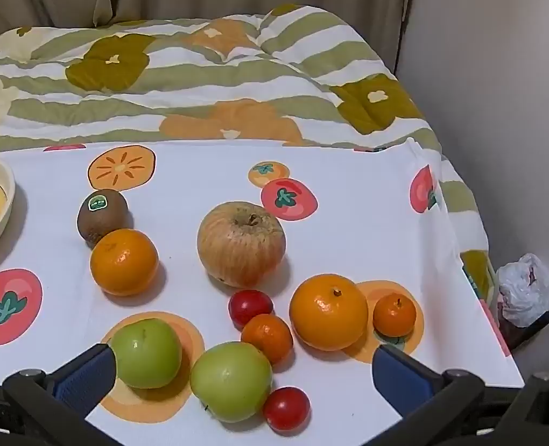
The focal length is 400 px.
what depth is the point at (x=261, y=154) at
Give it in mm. Depth: 480 millimeters.
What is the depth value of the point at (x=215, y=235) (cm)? It's 31.1 centimeters away.
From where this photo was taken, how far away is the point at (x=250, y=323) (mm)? It's about 295 millimeters away.
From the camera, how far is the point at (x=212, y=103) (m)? About 0.867 meters from the camera.
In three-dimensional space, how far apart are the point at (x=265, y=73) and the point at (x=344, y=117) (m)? They're about 0.215 meters apart.
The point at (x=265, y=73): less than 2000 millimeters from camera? Yes.
